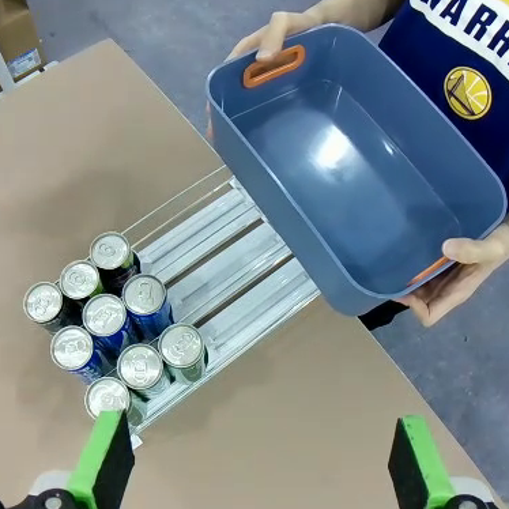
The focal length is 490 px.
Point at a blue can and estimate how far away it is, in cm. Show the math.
Position in the image: (143, 296)
Edge pixels: (130, 314), (166, 298)
Apparent size = √((166 - 130)² + (314 - 298)²) = 39 px
Actual size ≈ 4.6 cm
Distance = focal length · actual size / apparent size = 490 · 4.6 / 39 = 57.8 cm
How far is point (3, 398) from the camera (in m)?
0.642
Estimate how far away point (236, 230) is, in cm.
74.9
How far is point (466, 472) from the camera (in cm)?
64.8
